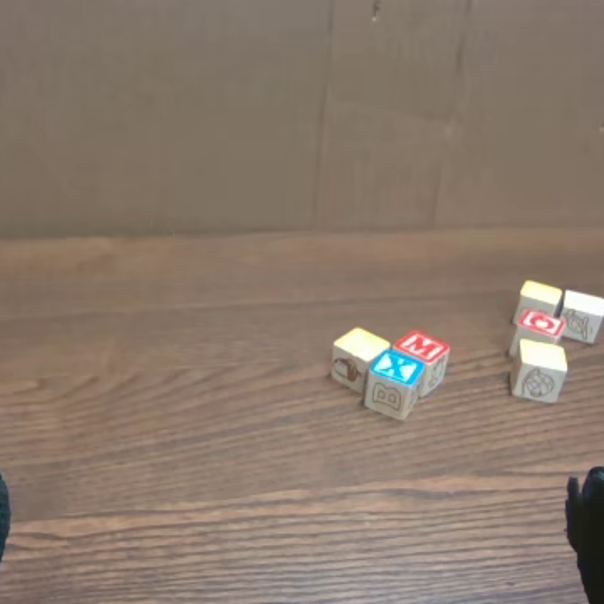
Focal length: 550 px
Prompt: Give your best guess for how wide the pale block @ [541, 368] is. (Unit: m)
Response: The pale block @ [541, 368] measures 0.033 m across.

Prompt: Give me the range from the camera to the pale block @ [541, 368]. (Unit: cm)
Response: The distance from the camera to the pale block @ [541, 368] is 37.0 cm.

